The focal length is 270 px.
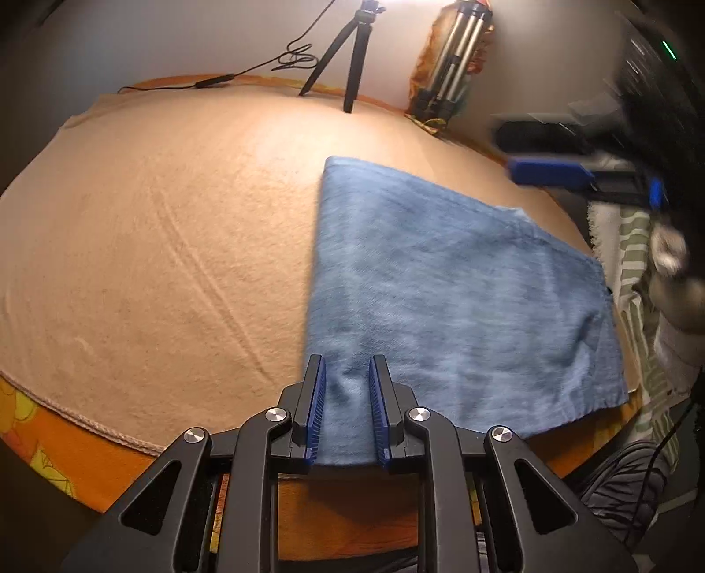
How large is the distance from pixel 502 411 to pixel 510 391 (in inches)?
0.70

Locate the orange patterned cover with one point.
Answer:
(88, 445)

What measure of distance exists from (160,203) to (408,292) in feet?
0.678

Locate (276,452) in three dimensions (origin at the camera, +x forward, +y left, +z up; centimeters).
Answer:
(6.4, 1.9, -4.4)

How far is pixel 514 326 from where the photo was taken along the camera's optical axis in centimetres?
18.0

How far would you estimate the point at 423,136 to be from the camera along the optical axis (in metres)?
0.387

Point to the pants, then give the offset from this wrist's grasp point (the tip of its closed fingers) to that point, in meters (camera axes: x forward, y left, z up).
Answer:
(445, 282), offset (0.050, -0.068, 0.042)

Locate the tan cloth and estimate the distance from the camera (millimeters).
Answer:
[154, 229], 163 millimeters

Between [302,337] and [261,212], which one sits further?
[261,212]

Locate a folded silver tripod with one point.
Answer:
[454, 62]

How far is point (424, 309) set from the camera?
0.531 feet

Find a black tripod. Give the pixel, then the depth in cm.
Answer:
[358, 61], 26.6 cm

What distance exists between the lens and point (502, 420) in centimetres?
13.5

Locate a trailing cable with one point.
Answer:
[216, 81]

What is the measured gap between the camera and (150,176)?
19.3cm

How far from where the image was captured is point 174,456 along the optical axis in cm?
5.2

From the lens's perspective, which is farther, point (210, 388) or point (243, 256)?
point (243, 256)

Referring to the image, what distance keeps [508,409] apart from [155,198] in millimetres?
312

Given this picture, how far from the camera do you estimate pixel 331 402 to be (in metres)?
0.115

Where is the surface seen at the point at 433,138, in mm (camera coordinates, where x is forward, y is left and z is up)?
(399, -149, 267)

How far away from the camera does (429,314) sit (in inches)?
6.34

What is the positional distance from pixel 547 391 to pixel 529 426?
0.036 metres

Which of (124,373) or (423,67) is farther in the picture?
(423,67)
